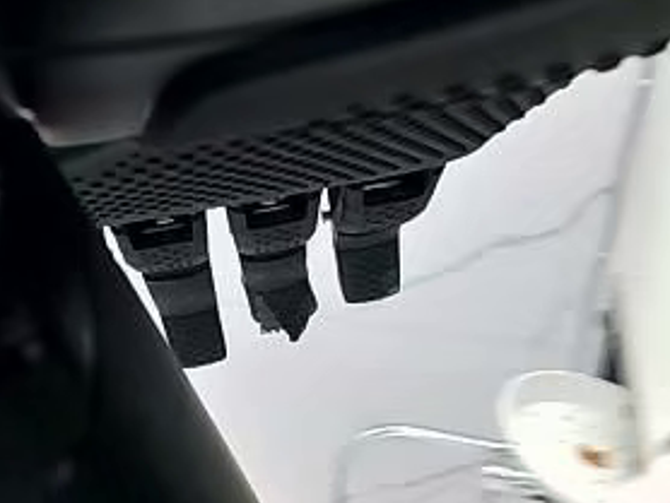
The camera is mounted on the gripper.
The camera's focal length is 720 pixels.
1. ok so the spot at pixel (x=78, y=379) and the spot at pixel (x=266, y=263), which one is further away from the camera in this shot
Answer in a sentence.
My answer is the spot at pixel (x=266, y=263).
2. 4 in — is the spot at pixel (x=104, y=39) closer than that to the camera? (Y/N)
Y
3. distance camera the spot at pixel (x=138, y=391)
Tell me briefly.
About 2.7 in from the camera.
